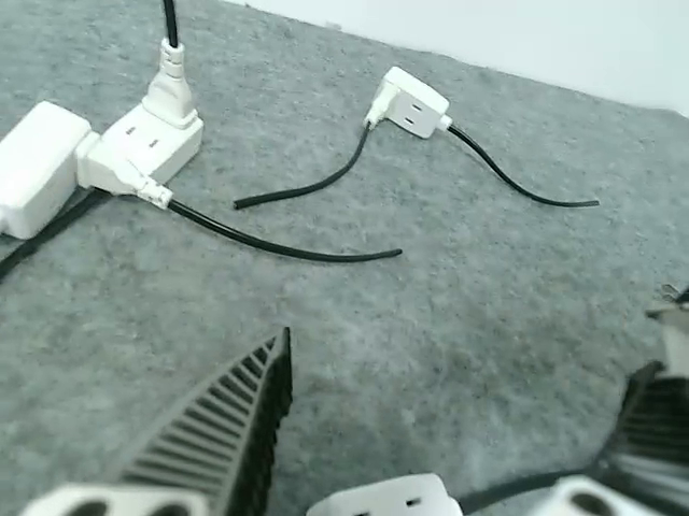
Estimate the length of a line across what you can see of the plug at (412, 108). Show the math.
Physical span: about 5.7 cm
Edges: (377, 93), (449, 124)
Span in pixels = sqrt((449 - 377)^2 + (124 - 93)^2) = 78 px
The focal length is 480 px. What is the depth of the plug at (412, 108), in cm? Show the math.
Distance from the camera = focal length * physical span / span in pixels = 480 * 5.7 / 78 = 35.1 cm
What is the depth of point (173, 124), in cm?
23.1
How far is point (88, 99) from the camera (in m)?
0.256
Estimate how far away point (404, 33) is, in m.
0.442
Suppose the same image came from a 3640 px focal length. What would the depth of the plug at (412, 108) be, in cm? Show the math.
Distance from the camera = focal length * physical span / span in pixels = 3640 * 5.7 / 78 = 266.0 cm
